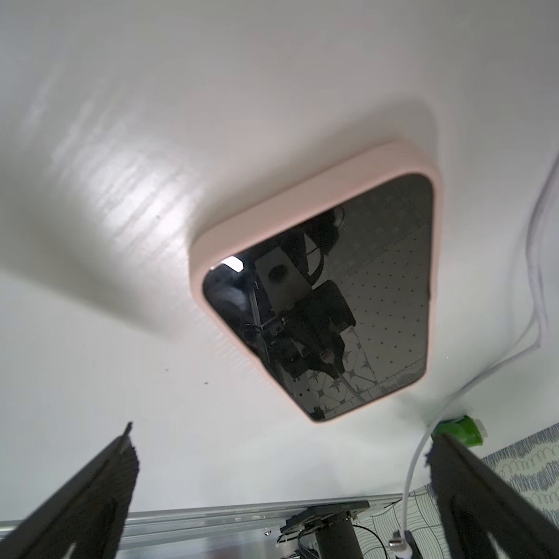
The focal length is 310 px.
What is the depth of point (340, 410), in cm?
18.1
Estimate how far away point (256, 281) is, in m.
0.09
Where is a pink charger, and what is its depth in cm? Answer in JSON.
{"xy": [312, 273], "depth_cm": 9.8}
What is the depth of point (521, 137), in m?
0.09
